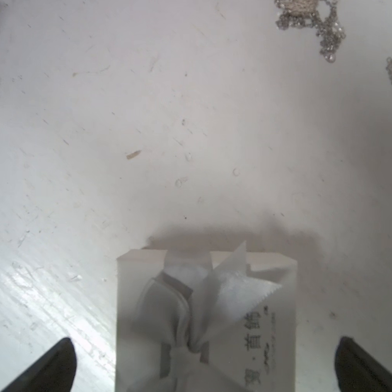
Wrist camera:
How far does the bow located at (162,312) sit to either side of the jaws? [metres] It comes to 0.018 m to the left.
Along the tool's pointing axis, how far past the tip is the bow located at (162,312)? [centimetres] I'd say 1.0 cm.
